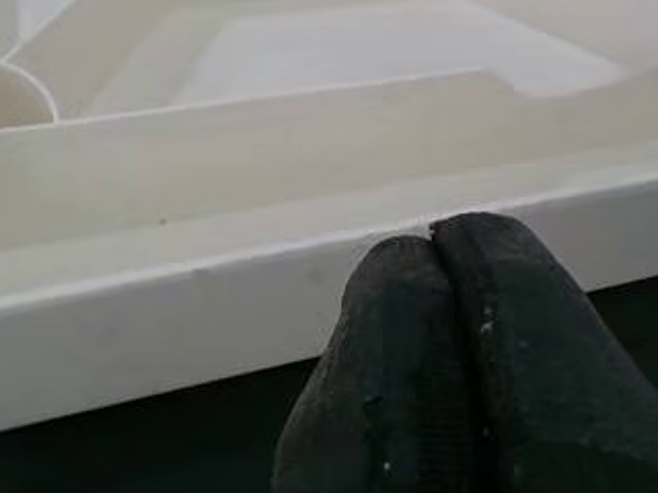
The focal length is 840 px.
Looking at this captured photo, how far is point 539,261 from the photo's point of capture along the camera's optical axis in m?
0.08

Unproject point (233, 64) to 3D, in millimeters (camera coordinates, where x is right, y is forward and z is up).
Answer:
(-34, 295, 65)

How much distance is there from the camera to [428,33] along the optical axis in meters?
0.32

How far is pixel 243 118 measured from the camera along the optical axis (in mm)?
218

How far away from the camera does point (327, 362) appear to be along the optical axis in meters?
0.08

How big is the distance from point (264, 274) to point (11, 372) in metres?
0.05

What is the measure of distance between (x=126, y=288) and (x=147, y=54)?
0.505 feet

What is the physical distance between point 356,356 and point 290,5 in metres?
0.28

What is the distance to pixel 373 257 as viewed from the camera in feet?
0.30

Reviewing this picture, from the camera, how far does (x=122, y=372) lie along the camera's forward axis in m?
0.18

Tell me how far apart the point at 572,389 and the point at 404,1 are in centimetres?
29.5

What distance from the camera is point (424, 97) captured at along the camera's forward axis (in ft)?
0.75

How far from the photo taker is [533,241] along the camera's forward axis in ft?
0.28

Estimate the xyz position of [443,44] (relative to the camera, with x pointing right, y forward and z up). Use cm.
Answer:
(4.3, 31.2, 7.7)

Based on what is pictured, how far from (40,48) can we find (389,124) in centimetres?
10.5

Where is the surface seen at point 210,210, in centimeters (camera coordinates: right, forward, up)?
(-3.1, 22.5, 1.0)

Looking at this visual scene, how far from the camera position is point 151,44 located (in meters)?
0.30
